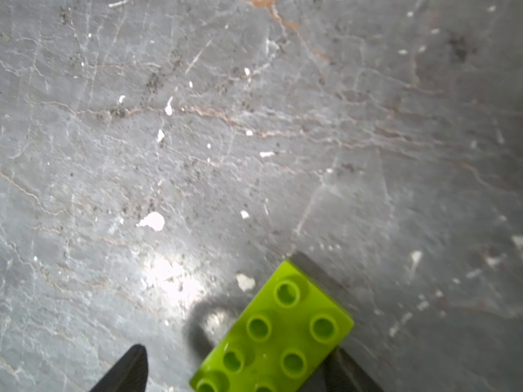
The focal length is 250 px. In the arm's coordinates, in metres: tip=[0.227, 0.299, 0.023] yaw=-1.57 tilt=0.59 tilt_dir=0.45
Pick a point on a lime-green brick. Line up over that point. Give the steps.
Lime-green brick: at (272, 350)
Spot straight below the gripper: (234, 357)
Gap right in the picture ≈ 0.014 m
Gap up in the picture ≈ 0.004 m
Picture right, in the arm's axes = (cos(yaw), sin(yaw)) = (cos(-1.57), sin(-1.57)) = (0.001, -1.000)
Picture up, in the arm's axes = (-sin(yaw), cos(yaw)) = (1.000, 0.001)
Move = gap right × picture right + gap up × picture up = 0.014 × (0.001, -1.000) + 0.004 × (1.000, 0.001) = (0.004, -0.014) m
Target = tip + move = (0.227, 0.299) + (0.004, -0.014) = (0.231, 0.285) m
Distance to move = √(0.004² + (-0.014)²) = 0.015 m
Lined up to begin with (within 0.02 m)? 0.015 < 0.02, so yes
